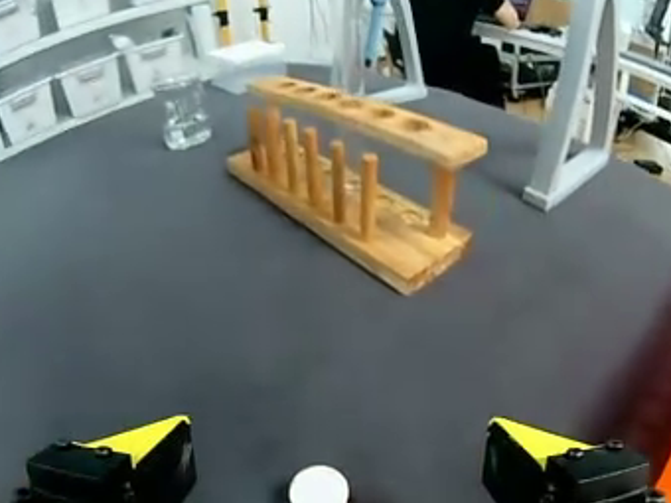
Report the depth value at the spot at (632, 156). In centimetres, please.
Close to 232.1 cm.
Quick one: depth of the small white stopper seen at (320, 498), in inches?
Approximately 5.2 in.
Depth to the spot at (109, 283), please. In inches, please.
Close to 10.9 in.
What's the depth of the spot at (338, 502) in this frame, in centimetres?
Roughly 13.0 cm from the viewpoint.
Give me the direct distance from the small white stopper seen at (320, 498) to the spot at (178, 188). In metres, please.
roughly 0.334 m
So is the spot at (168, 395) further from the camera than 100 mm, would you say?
Yes
